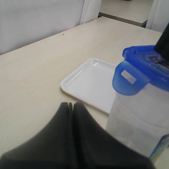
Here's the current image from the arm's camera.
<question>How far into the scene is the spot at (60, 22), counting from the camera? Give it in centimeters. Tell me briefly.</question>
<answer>The spot at (60, 22) is at a depth of 68.8 centimeters.</answer>
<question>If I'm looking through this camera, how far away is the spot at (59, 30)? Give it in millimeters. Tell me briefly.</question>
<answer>The distance between the lens and the spot at (59, 30) is 710 millimeters.</answer>
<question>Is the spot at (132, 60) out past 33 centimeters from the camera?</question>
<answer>nope</answer>
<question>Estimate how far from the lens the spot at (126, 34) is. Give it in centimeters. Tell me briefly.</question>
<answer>Looking through the camera, the spot at (126, 34) is about 80.0 centimeters away.</answer>
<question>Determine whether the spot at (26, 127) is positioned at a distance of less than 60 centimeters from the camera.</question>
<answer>yep</answer>
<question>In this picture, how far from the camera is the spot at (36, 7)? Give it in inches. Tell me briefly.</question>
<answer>The spot at (36, 7) is at a depth of 21.3 inches.</answer>
